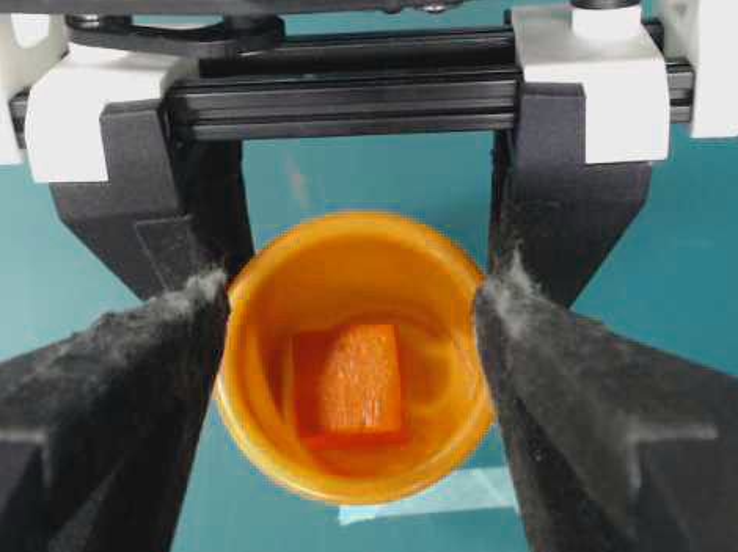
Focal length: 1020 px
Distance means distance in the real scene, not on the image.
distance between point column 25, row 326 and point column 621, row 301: 0.17 m.
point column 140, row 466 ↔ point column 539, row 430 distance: 0.05 m.
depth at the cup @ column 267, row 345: 0.17 m.
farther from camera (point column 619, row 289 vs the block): Point column 619, row 289.
